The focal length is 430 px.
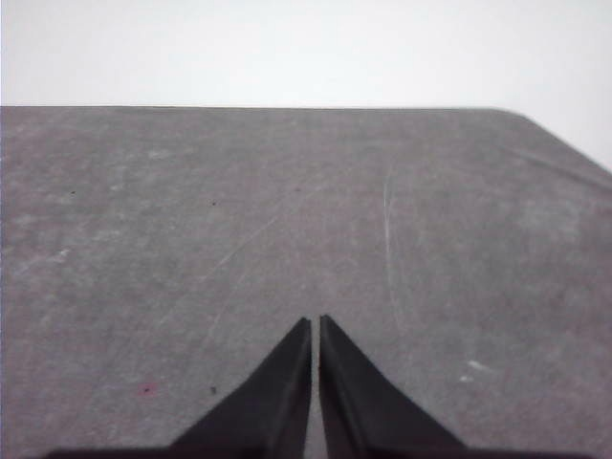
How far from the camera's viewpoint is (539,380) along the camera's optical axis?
0.838 ft

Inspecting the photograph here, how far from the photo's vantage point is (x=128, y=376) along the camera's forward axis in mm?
251

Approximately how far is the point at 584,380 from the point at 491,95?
0.550 metres

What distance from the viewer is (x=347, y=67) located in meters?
0.665

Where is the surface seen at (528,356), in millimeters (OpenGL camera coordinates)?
(133, -80, -271)

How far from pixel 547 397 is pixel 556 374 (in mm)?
20

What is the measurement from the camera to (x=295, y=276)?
0.331m

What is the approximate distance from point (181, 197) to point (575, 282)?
13.95 inches

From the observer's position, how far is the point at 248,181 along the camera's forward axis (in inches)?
18.40

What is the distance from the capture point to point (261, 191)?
446mm

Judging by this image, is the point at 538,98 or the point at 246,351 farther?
the point at 538,98

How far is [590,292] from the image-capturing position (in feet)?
1.065

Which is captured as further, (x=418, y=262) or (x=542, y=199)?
(x=542, y=199)

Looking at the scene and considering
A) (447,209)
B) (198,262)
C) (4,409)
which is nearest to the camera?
(4,409)

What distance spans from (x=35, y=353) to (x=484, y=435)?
26.1cm

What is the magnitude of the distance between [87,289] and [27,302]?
38mm

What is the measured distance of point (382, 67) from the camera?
2.190 ft

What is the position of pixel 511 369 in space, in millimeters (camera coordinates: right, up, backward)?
(118, -85, -262)

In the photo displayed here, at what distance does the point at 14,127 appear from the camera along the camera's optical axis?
58.2cm

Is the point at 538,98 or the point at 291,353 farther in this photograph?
the point at 538,98

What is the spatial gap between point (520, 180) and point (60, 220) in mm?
468

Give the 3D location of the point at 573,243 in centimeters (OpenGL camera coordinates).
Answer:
(22.6, -1.3, -37.9)

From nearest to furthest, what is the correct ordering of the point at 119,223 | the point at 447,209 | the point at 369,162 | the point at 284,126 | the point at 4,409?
the point at 4,409
the point at 119,223
the point at 447,209
the point at 369,162
the point at 284,126
